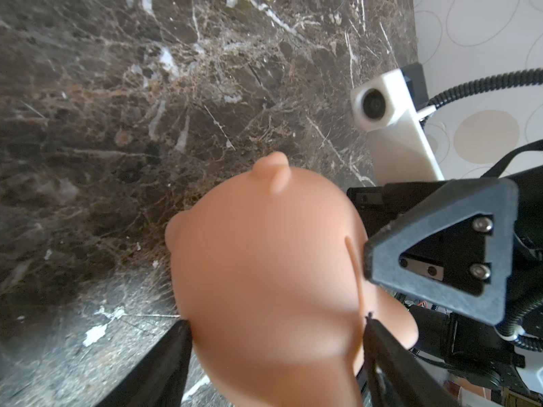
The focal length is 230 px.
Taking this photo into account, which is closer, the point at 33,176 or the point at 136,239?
the point at 33,176

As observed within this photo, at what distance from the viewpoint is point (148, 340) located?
134 millimetres

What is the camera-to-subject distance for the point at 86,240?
0.380 ft

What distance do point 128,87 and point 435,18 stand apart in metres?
0.624

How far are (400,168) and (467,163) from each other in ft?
1.605

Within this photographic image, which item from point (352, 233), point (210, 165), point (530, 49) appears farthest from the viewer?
point (530, 49)

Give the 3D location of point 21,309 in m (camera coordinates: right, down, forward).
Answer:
(-0.109, 0.044, 0.101)

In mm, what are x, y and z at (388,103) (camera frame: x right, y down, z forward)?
(78, -63, 152)

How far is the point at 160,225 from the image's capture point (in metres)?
0.138

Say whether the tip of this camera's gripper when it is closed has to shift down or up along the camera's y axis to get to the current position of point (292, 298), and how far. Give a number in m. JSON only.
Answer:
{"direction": "up", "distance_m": 0.018}

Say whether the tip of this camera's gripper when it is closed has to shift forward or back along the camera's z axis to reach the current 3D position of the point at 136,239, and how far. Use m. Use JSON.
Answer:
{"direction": "forward", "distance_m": 0.035}

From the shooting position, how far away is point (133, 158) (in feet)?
0.424

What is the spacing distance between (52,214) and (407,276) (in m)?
0.163

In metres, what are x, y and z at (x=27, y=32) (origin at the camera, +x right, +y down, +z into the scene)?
(-0.107, -0.071, 0.102)

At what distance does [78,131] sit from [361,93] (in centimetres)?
17.3

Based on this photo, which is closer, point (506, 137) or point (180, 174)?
point (180, 174)

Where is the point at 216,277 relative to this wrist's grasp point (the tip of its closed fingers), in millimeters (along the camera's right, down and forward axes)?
(-23, -24, -9)

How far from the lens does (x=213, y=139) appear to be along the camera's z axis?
6.35 inches

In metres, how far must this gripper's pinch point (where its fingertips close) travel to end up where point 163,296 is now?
0.081

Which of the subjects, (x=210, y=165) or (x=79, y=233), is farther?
(x=210, y=165)

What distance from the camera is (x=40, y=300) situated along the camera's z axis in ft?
0.345

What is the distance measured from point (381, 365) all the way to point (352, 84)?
0.964 feet

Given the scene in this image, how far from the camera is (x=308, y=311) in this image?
0.270 feet

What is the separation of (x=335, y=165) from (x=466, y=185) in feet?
0.519

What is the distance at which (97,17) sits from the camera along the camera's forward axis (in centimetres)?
11.8

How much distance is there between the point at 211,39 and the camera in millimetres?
160

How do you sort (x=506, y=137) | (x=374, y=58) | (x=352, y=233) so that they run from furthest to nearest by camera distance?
(x=506, y=137)
(x=374, y=58)
(x=352, y=233)
